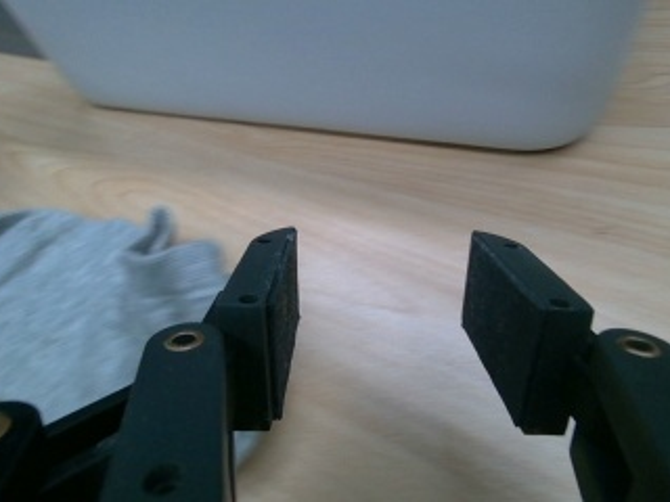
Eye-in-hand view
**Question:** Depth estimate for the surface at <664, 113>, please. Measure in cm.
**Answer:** 19

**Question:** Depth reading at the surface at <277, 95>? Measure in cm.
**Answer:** 21

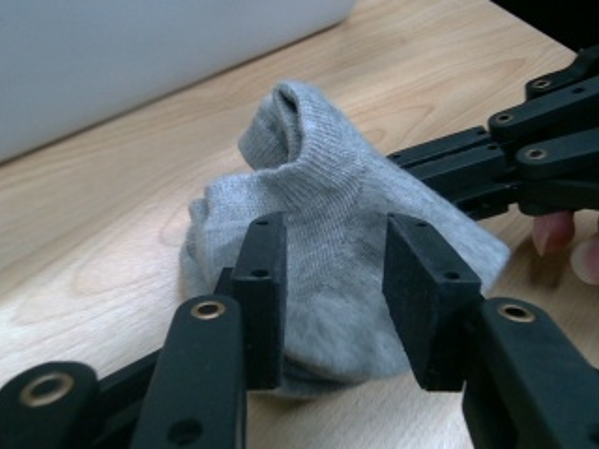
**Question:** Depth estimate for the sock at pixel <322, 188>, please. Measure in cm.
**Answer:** 10

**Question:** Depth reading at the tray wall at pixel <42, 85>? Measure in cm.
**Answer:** 13

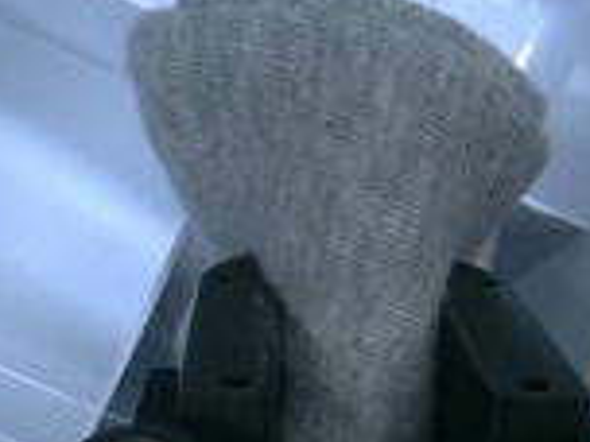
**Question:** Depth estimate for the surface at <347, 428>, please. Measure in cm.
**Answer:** 8

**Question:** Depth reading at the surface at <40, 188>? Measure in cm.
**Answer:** 18

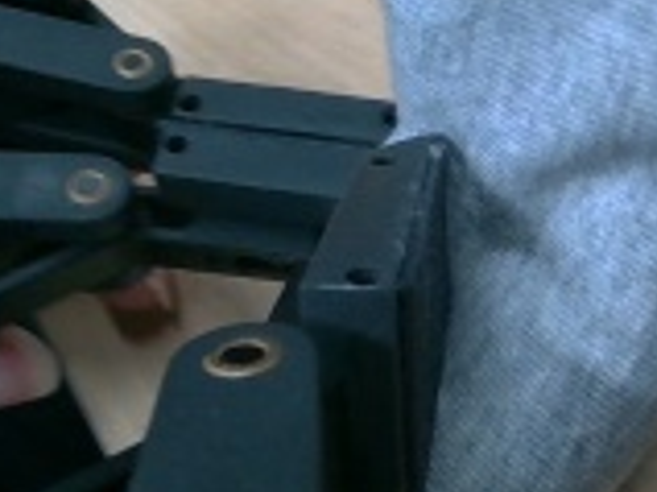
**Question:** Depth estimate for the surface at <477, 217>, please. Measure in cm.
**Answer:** 9

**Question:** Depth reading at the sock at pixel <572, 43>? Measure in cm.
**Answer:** 8

